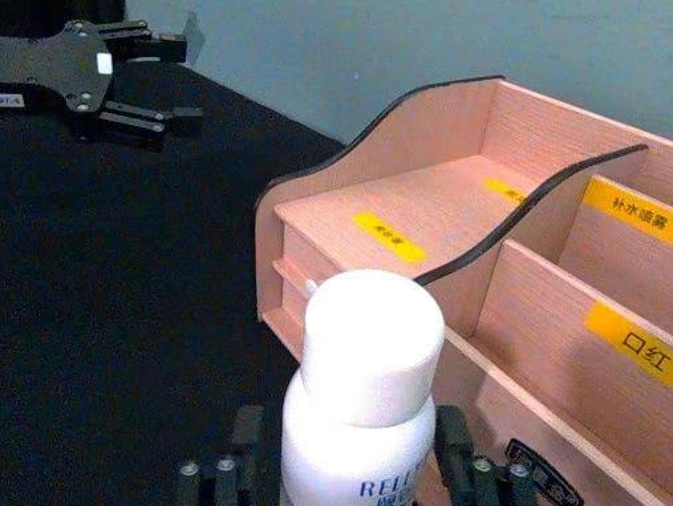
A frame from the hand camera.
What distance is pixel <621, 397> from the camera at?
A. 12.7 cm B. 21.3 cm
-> B. 21.3 cm
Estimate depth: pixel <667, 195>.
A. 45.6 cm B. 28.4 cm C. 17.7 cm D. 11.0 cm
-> B. 28.4 cm
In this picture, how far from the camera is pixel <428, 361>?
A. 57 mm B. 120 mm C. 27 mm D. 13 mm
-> B. 120 mm
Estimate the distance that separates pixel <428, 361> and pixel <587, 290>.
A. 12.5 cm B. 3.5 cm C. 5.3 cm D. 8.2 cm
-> A. 12.5 cm
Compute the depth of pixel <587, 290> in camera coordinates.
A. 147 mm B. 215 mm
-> B. 215 mm
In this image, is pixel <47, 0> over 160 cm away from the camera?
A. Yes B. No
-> B. No
